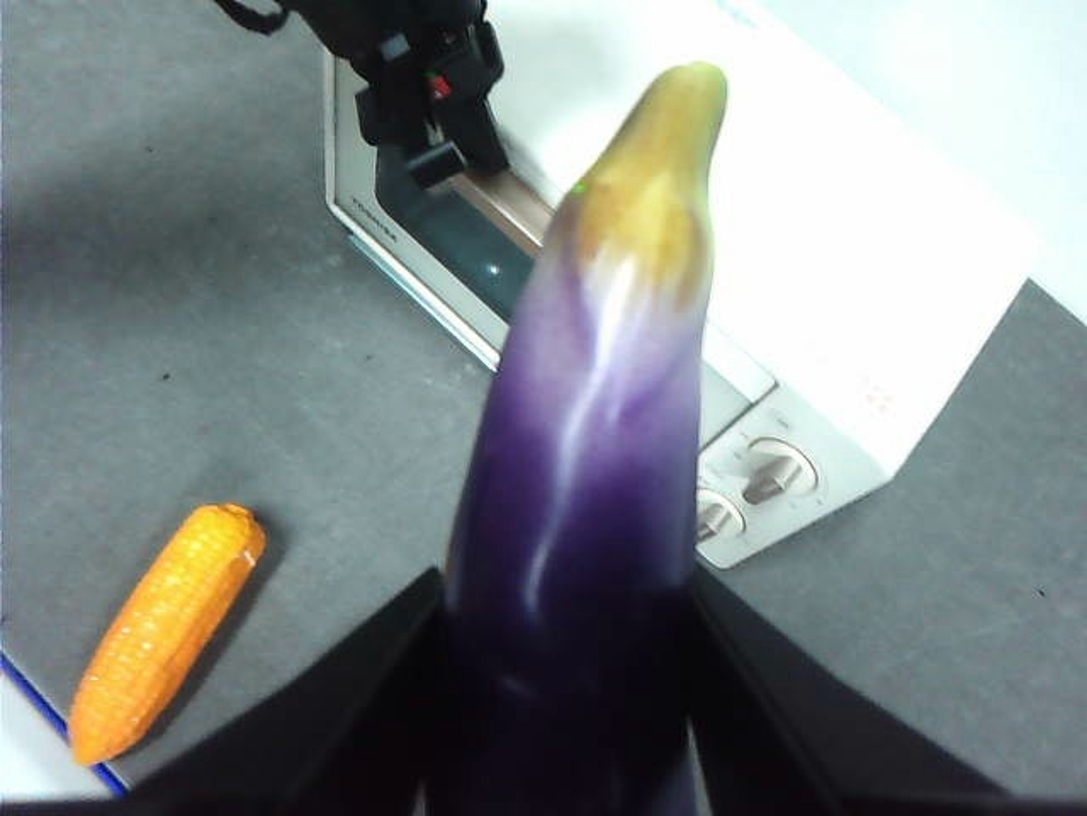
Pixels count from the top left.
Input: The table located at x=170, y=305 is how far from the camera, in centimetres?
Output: 49.9 cm.
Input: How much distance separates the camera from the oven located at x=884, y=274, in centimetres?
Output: 38.7 cm.
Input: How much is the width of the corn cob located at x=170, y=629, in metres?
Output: 0.045 m.
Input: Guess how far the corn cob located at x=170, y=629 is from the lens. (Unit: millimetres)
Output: 386 mm.
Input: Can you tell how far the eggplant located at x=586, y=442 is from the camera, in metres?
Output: 0.088 m.
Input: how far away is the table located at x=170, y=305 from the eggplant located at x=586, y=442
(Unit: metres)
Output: 0.488 m.
